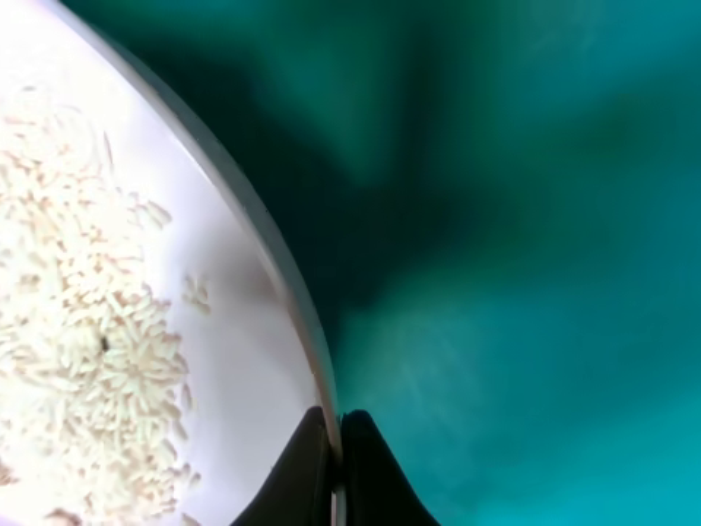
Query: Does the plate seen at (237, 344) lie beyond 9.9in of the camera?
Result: No
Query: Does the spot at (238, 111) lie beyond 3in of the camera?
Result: Yes
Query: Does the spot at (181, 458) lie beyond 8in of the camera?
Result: No
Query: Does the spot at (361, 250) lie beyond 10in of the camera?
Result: No
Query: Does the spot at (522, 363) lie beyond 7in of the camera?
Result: No
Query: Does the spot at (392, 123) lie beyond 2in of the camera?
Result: Yes
